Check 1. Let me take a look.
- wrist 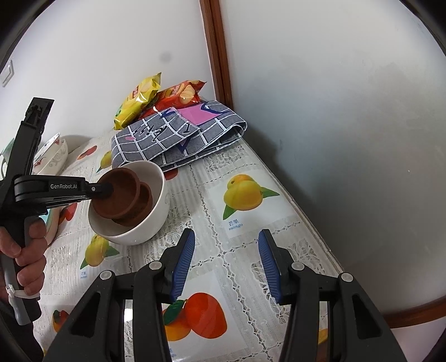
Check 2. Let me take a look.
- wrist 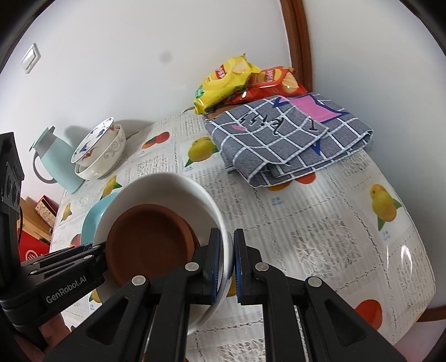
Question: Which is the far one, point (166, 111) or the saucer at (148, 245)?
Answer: point (166, 111)

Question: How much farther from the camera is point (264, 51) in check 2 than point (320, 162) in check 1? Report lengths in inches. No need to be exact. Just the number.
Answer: 4

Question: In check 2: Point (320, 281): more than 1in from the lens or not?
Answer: yes

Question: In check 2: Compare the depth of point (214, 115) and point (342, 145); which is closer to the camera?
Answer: point (342, 145)

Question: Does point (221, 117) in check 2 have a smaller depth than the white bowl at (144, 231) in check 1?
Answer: no

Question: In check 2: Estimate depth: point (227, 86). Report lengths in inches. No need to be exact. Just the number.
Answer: 13

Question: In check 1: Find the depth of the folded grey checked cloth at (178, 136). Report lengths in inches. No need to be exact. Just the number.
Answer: 12

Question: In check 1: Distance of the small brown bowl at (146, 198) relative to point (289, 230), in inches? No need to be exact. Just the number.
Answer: 7

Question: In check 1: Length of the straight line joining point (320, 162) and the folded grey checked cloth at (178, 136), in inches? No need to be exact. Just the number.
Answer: 11

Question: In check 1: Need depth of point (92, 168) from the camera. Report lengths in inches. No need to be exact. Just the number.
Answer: 13

